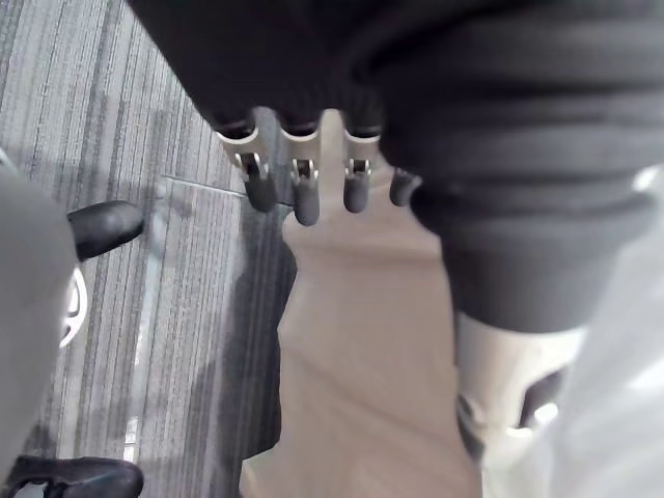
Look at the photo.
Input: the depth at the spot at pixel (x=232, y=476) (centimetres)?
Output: 58.3
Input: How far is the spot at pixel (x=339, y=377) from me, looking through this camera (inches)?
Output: 12.7
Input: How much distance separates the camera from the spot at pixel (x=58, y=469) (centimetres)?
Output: 45.2
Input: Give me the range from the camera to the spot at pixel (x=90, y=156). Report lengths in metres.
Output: 0.481
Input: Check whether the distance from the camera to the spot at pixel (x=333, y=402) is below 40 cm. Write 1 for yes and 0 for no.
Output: 1
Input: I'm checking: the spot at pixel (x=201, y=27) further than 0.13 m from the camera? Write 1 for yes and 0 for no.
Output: 0
